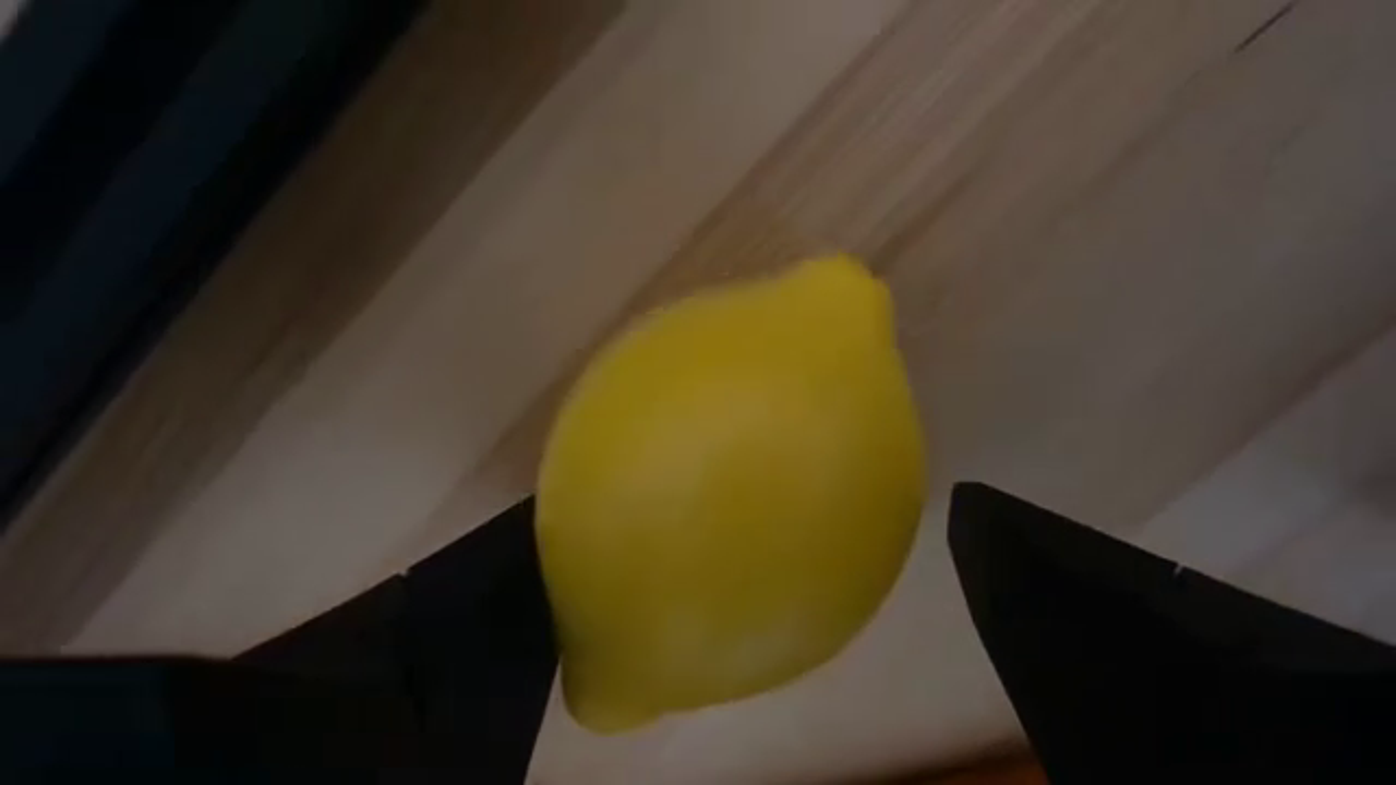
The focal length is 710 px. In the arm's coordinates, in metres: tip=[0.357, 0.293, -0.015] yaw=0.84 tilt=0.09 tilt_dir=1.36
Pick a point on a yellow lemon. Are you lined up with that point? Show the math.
Yellow lemon: at (731, 491)
Where the gripper would land: (768, 521)
Gap right in the image: about -0.009 m
Gap up in the image: about 0.017 m
Image right, in the arm's axes = (cos(yaw), sin(yaw)) = (cos(0.84), sin(0.84)) = (0.667, 0.745)
Image up, in the arm's axes = (-sin(yaw), cos(yaw)) = (-0.745, 0.667)
Move = gap right * image right + gap up * image up = -0.009 * (0.667, 0.745) + 0.017 * (-0.745, 0.667) = (-0.019, 0.005) m
Target = tip + move = (0.357, 0.293) + (-0.019, 0.005) = (0.338, 0.298) m
Length of the move = sqrt((-0.019)^2 + 0.005^2) = 0.01965 m
Lined up (within 0.02 m)? 0.01965 < 0.02, so yes
